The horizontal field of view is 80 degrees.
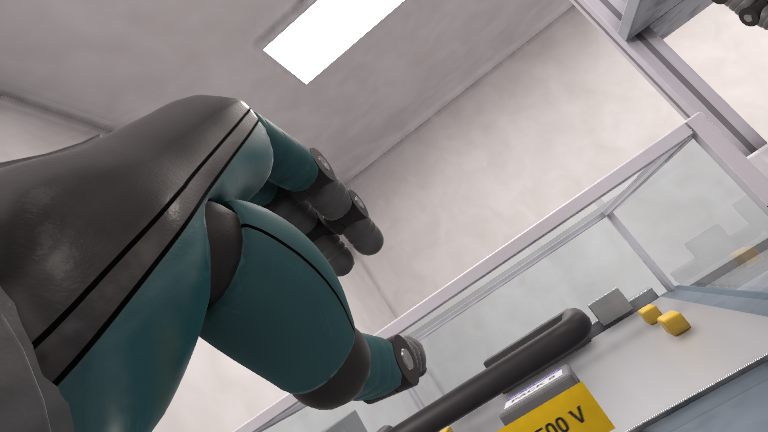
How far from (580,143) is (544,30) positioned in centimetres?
140.8

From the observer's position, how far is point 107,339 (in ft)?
0.185

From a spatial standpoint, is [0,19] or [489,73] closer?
[0,19]

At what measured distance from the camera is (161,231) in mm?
70

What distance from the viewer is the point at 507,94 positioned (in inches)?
209.99

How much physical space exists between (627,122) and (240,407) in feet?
15.126

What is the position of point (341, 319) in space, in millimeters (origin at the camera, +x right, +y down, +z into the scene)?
(-10, 24, 105)

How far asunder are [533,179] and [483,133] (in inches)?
31.27

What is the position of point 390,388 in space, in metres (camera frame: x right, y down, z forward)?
(0.002, 0.050, 0.133)

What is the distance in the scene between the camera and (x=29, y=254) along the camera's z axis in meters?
0.055

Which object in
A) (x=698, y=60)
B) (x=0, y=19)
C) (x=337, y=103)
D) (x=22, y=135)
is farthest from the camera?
(x=698, y=60)

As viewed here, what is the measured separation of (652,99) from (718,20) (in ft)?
3.283

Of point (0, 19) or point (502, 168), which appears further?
point (502, 168)

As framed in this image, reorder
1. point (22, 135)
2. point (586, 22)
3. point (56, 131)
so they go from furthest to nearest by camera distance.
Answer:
1. point (586, 22)
2. point (56, 131)
3. point (22, 135)

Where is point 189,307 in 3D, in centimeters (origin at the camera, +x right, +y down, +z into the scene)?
(-3.1, 1.4, 7.2)

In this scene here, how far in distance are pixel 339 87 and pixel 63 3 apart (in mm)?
2173

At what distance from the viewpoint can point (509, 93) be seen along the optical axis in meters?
5.327

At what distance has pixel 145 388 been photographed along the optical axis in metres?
0.064

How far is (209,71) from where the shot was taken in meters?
3.085

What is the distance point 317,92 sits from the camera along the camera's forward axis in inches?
155.15

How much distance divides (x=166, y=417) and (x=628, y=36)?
2241mm

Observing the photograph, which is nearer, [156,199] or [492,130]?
[156,199]

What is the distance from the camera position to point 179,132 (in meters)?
0.095
